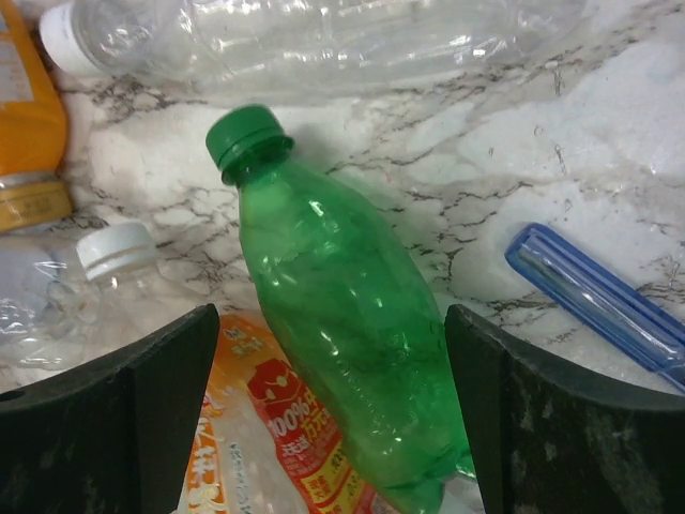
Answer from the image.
(1) lateral offset of the orange bottle from the gripper fingers?
Solution: 5.8 in left
(2) If the end effector travels 4.7 in straight along where it's pointed, does it stop short of the orange bottle? Answer yes or no.
Solution: No
